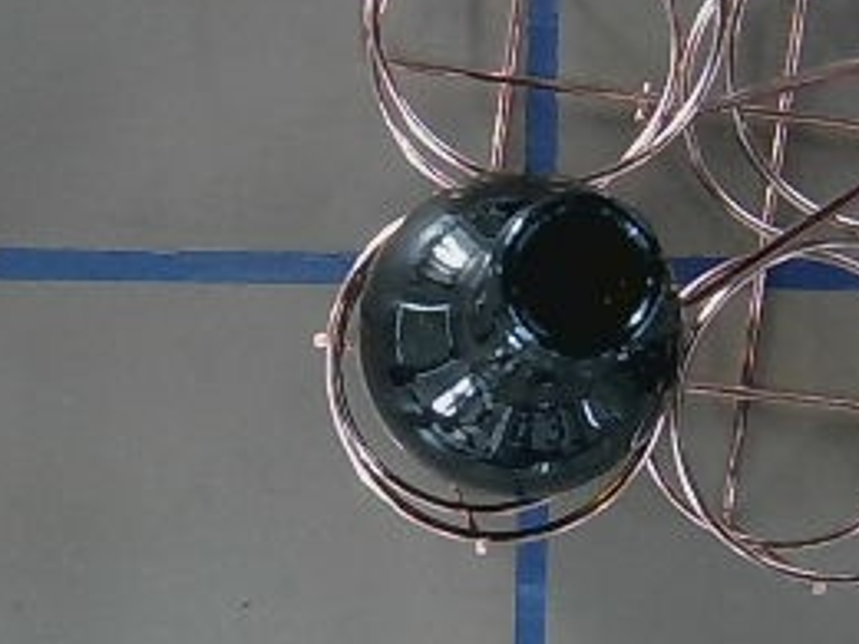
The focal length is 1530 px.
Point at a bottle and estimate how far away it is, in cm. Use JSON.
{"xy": [520, 325], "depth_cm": 23.5}
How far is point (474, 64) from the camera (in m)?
0.480
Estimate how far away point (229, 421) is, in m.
0.491
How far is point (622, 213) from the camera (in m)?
0.234
